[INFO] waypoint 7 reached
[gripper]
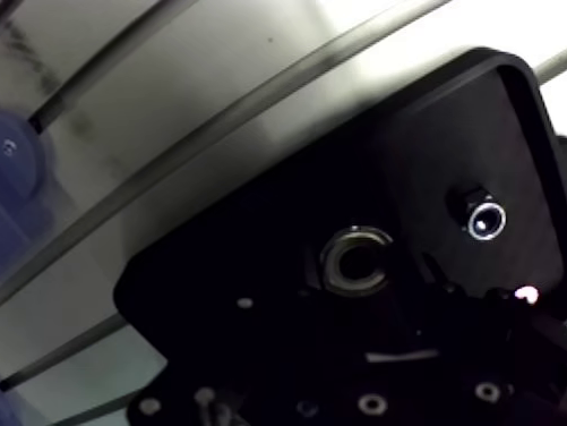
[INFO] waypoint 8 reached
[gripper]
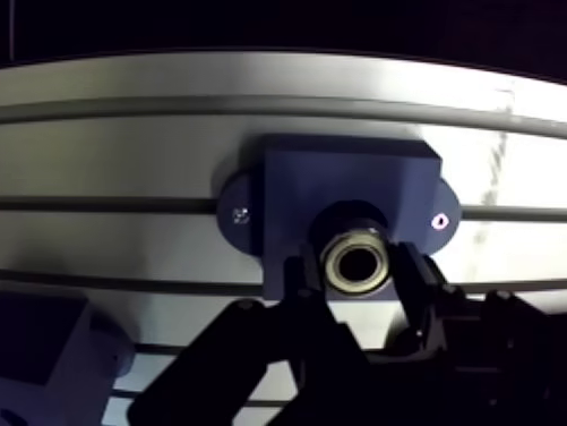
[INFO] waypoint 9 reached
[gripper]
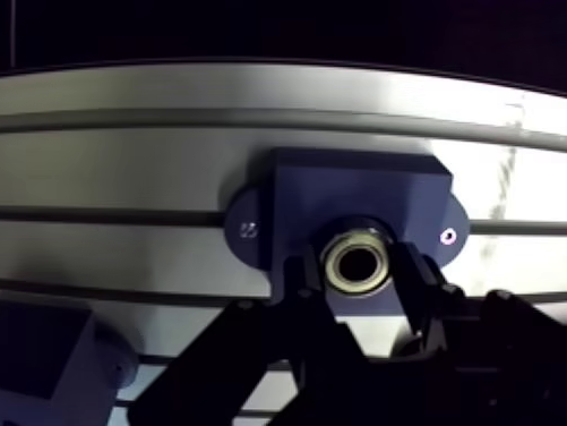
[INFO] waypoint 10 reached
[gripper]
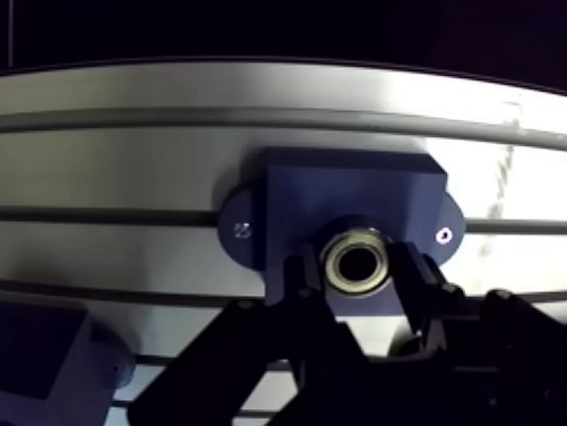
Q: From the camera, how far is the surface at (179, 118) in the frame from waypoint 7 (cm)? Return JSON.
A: {"estimate_cm": 16.4}
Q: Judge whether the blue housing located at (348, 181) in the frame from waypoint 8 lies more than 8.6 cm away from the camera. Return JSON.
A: {"estimate": true}
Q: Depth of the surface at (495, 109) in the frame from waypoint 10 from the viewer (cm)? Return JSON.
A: {"estimate_cm": 18.1}
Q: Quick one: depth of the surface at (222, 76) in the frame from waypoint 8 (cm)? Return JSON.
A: {"estimate_cm": 18.1}
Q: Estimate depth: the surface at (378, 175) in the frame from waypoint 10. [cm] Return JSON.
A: {"estimate_cm": 17.2}
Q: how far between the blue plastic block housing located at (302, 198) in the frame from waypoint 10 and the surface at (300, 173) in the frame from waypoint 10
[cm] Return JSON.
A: {"estimate_cm": 1.1}
